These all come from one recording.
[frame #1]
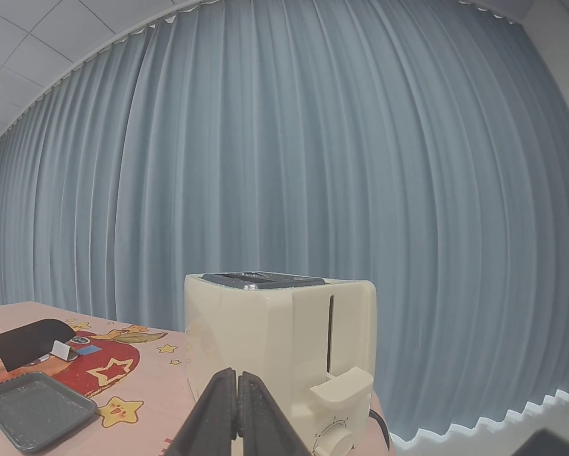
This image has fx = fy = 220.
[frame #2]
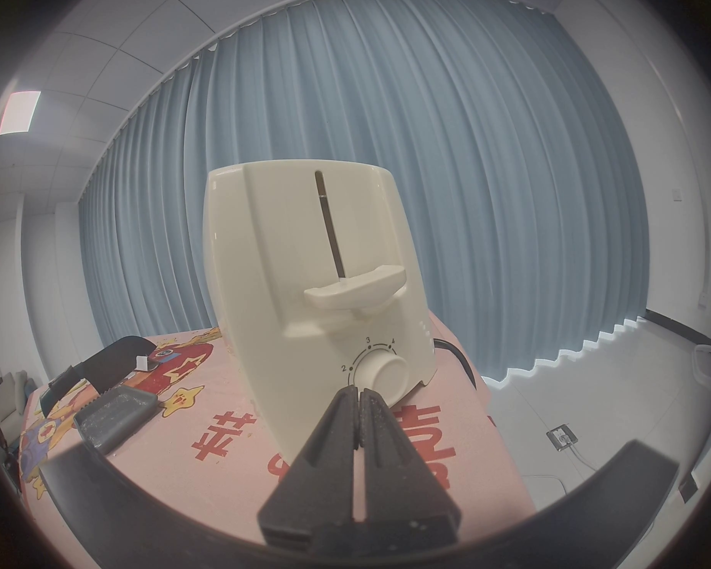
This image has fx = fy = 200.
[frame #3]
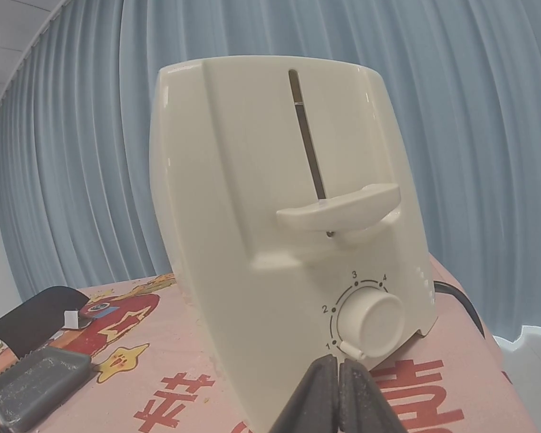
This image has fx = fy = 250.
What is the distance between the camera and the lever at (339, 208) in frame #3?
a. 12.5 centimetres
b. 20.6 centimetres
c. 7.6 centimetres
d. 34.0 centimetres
c
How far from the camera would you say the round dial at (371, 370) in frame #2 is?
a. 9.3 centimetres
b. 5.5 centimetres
a
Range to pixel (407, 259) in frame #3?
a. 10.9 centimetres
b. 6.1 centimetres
a
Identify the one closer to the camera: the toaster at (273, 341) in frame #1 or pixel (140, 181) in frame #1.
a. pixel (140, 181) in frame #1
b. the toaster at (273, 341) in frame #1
b
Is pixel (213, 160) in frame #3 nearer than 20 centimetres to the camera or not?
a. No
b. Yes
b
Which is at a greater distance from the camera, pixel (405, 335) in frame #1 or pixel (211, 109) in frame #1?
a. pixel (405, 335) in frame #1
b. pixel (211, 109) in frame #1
b
